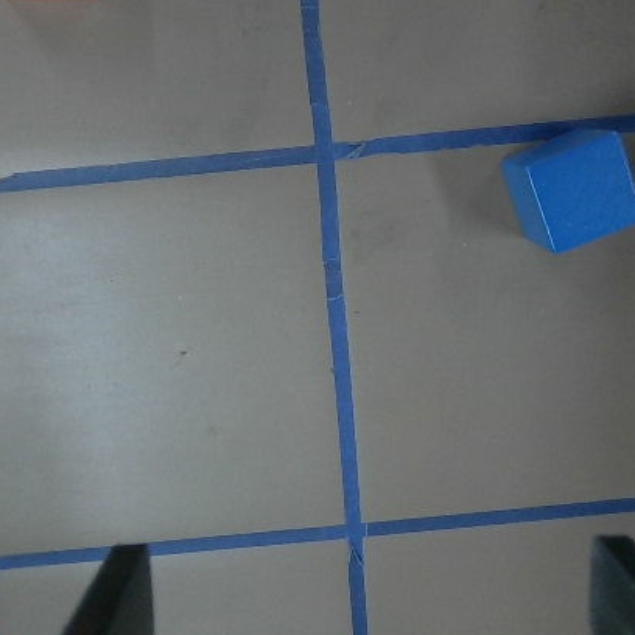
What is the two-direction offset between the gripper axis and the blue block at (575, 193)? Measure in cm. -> right: 12.0 / up: 8.6
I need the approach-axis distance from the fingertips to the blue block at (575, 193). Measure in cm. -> 21.6
